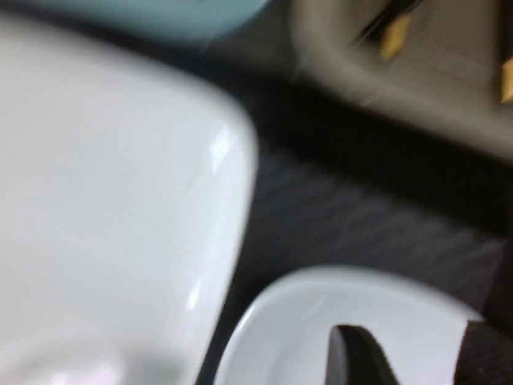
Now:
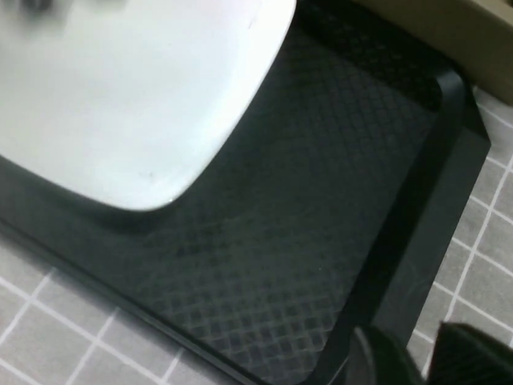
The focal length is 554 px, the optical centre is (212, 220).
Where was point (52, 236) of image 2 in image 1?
out of view
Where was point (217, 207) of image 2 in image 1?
out of view
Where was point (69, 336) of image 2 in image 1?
out of view
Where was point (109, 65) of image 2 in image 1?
out of view
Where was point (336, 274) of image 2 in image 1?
out of view
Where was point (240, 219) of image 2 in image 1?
out of view
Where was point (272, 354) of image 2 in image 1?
out of view
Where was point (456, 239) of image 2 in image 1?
out of view
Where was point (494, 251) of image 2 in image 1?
out of view
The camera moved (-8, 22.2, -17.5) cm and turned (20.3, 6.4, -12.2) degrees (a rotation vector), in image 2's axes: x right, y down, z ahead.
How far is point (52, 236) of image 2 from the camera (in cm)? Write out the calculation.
In image 1: out of view, so can't triangulate
Estimated depth: about 36.0 cm
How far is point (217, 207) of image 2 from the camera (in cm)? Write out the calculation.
In image 1: out of view, so can't triangulate
Estimated depth: about 38.4 cm
